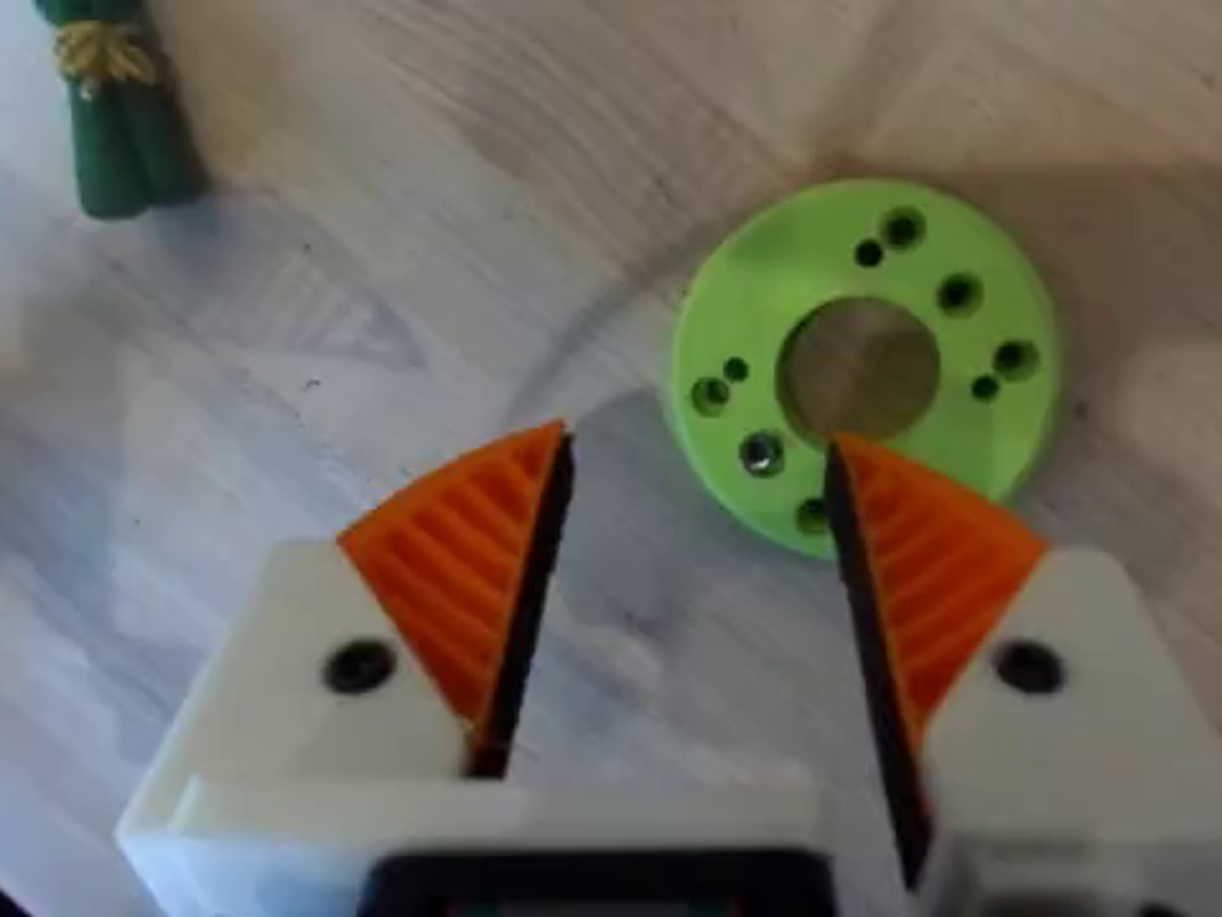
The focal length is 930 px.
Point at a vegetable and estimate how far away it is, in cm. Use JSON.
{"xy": [115, 115], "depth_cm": 23.7}
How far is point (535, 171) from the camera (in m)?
0.238
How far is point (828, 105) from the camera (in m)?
0.221
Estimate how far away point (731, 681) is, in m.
0.255
